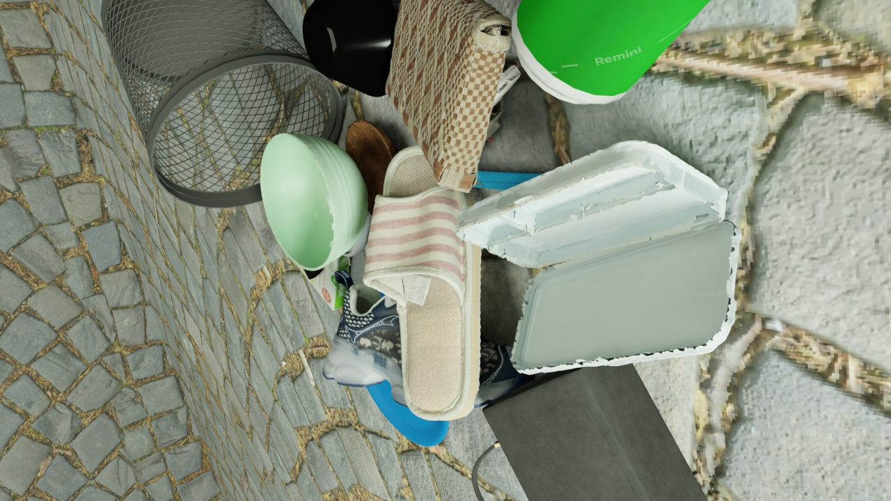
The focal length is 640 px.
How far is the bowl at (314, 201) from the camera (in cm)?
70.8
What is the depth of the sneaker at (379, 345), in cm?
67.9
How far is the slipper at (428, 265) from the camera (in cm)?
59.6
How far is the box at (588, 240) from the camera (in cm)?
44.5
